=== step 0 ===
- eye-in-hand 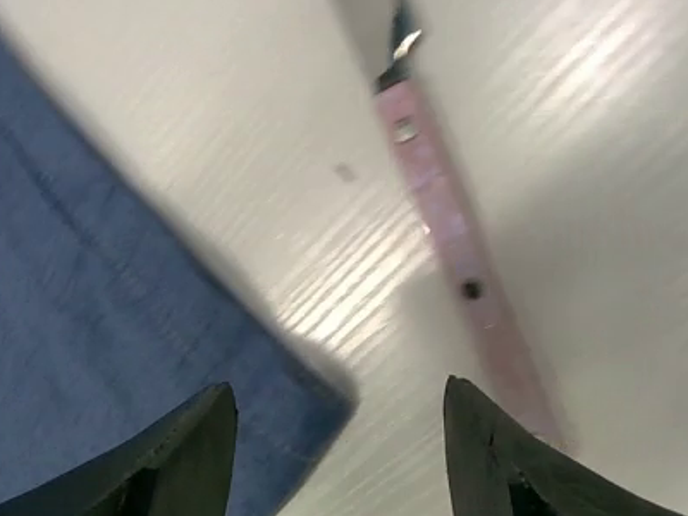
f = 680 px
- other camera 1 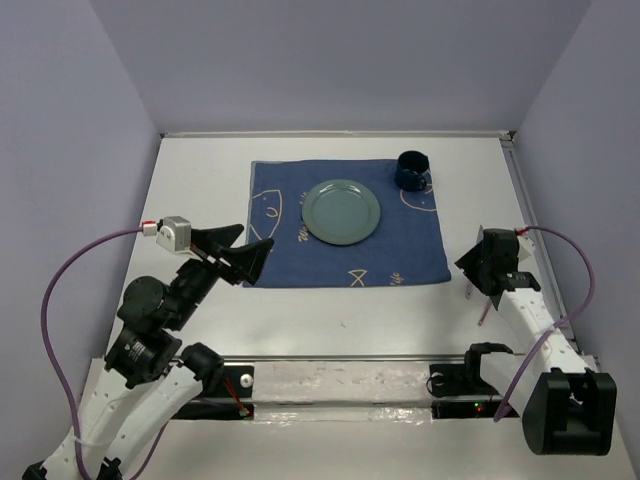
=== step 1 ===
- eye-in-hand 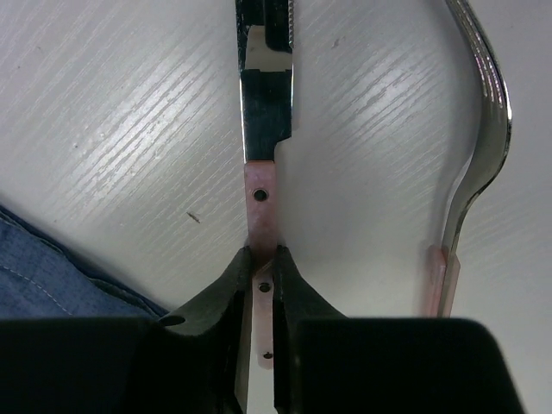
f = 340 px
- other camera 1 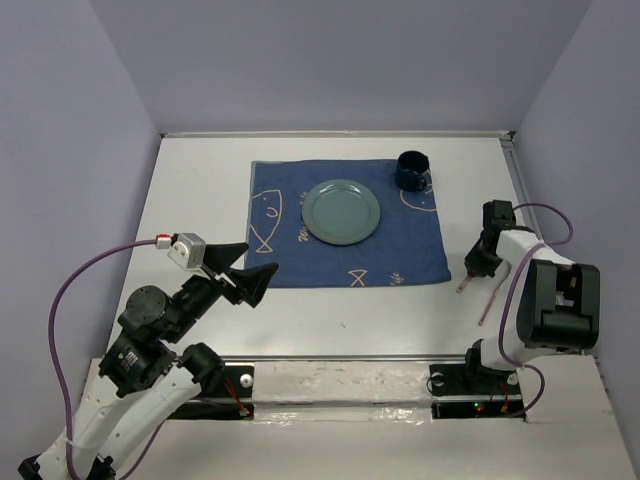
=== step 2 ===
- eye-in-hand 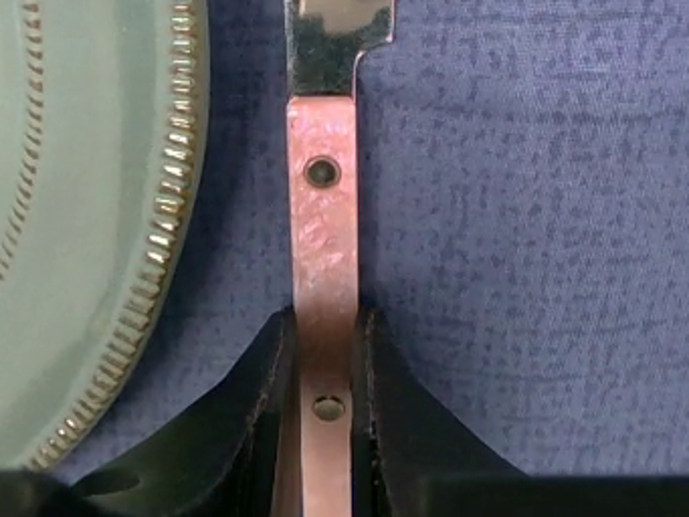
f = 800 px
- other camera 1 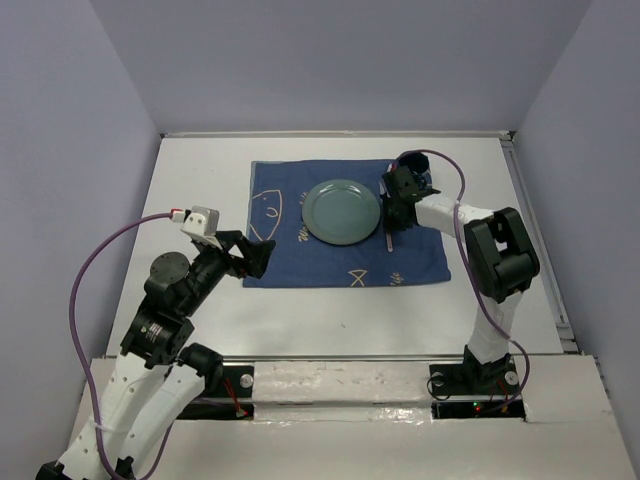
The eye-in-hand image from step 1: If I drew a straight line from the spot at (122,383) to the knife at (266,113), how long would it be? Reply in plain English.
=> It comes to 0.093 meters.
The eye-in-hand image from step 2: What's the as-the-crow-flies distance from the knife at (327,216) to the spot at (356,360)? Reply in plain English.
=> Somewhere around 0.026 meters.
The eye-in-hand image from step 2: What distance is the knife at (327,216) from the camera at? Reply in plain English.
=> I'd estimate 0.130 meters.
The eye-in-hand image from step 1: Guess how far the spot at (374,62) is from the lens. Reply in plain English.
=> Roughly 0.110 meters from the viewpoint.
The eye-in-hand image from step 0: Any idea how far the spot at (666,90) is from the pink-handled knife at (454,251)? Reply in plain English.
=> Roughly 0.066 meters in a straight line.
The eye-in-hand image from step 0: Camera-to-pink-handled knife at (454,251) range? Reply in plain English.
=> Estimated at 0.189 meters.
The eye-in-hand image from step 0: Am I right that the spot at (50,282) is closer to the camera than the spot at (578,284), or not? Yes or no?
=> no
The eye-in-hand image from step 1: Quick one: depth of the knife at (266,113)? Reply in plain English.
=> It's roughly 0.114 meters from the lens.
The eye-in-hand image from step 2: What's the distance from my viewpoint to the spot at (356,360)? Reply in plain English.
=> 0.115 meters or so.
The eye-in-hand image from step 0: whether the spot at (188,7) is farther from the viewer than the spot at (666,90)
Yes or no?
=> yes
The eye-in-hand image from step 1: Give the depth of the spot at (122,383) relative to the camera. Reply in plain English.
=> Looks like 0.037 meters.
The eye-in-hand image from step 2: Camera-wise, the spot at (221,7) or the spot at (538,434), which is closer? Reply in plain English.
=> That's the spot at (221,7).
